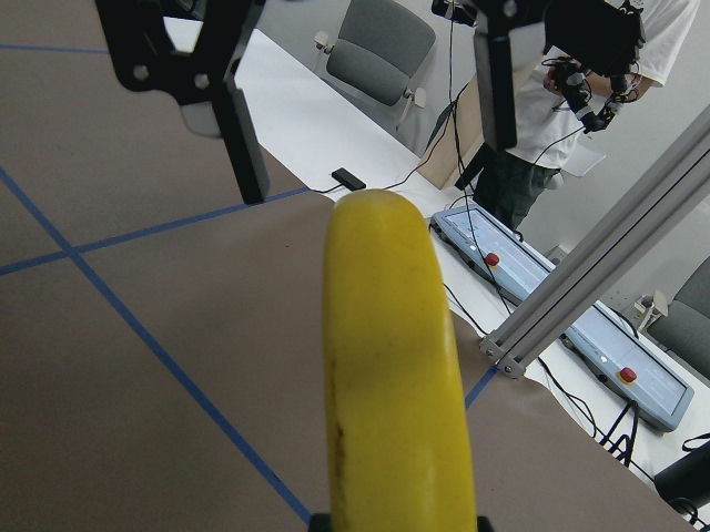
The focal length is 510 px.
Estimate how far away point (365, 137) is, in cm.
139.7
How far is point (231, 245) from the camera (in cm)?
64.2
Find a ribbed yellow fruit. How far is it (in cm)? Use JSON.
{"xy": [397, 435], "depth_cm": 11.9}
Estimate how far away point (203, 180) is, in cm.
71.7
